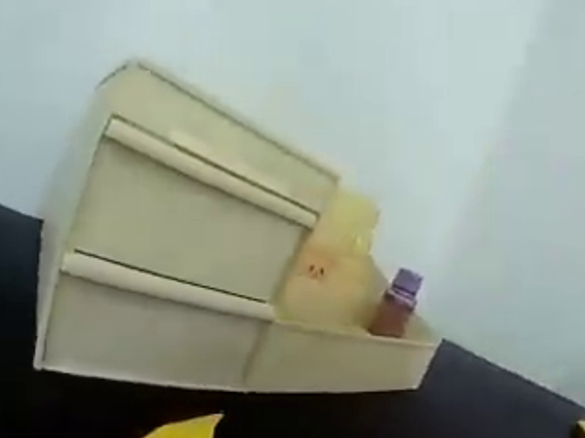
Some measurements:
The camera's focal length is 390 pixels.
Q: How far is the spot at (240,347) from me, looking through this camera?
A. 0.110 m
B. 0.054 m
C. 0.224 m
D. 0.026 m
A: C
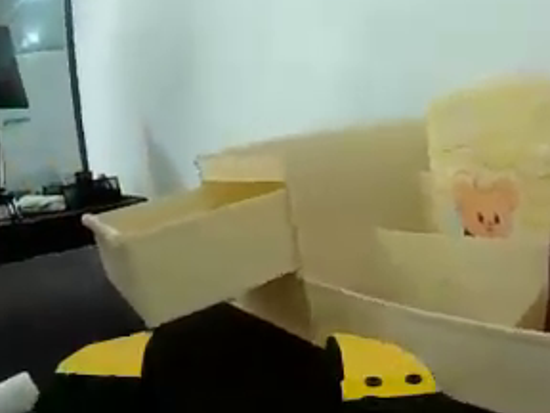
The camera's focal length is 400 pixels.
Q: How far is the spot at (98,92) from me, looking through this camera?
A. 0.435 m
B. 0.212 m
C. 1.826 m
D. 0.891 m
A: C
